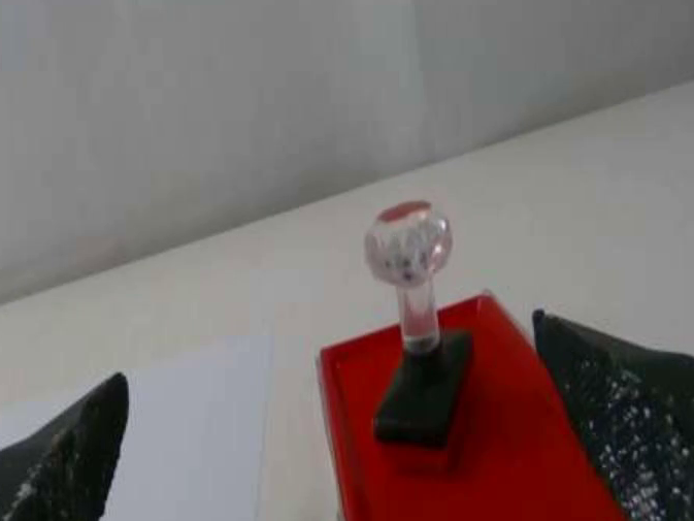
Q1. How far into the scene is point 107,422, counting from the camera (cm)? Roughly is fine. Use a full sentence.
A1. The distance between the lens and point 107,422 is 10 centimeters.

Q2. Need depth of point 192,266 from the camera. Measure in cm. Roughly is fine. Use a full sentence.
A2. The range from the camera to point 192,266 is 45 centimeters.

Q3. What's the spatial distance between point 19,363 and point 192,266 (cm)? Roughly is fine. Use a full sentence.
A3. In the real scene, point 19,363 and point 192,266 are separated by 15 centimeters, point to point.

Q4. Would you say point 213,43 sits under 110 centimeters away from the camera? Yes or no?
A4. Yes.

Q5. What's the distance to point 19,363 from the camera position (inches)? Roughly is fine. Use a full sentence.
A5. In camera coordinates, point 19,363 has a depth of 15 inches.

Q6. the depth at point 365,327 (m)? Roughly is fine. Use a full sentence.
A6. The distance from the camera to point 365,327 is 0.31 meters.

